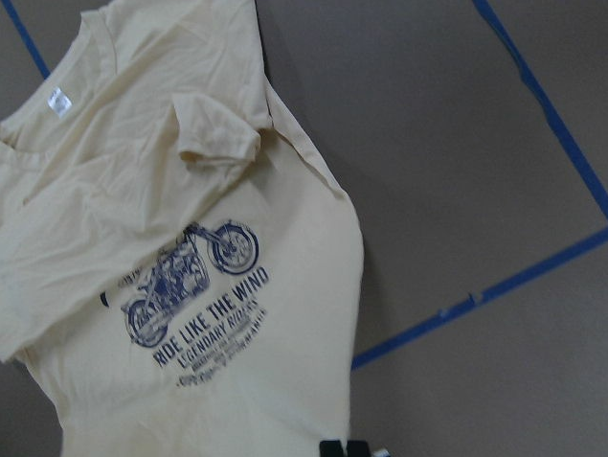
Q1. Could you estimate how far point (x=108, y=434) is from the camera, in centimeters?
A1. Its depth is about 43.3 cm.

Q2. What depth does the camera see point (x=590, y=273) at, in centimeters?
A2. Approximately 34.8 cm.

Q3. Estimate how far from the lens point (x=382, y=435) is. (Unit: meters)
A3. 0.389 m, roughly.

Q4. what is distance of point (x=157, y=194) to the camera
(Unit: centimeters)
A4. Maybe 39.9 cm.

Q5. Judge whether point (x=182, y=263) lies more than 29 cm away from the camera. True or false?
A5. True

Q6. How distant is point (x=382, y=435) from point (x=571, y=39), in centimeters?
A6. That's roughly 36.4 cm.

